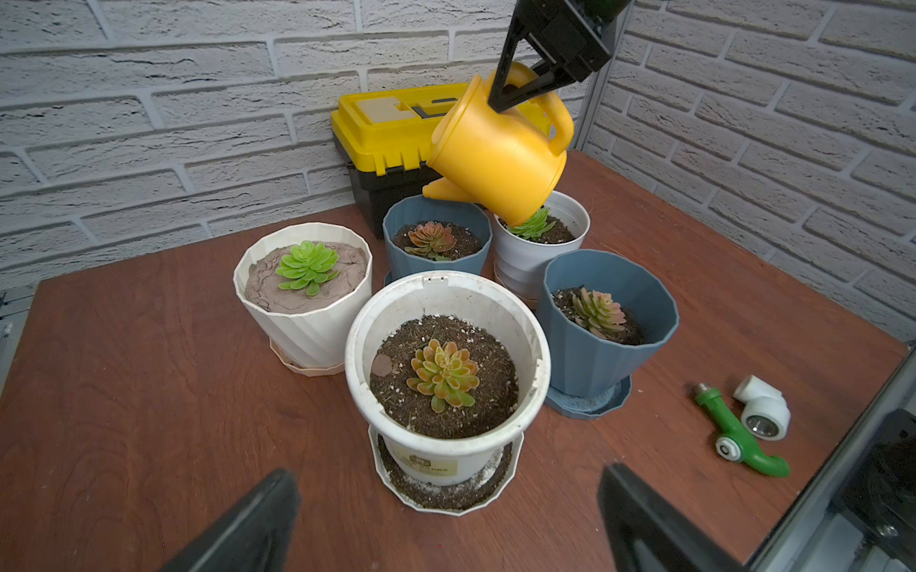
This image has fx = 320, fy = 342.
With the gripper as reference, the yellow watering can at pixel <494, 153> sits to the right.
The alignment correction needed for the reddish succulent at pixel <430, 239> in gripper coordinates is 2.6 centimeters to the left and 3.8 centimeters down.
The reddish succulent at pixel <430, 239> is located 33.7 centimeters from the end effector's fingertips.
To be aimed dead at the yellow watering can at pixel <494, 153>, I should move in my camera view up.
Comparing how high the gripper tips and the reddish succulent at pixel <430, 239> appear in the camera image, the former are lower.
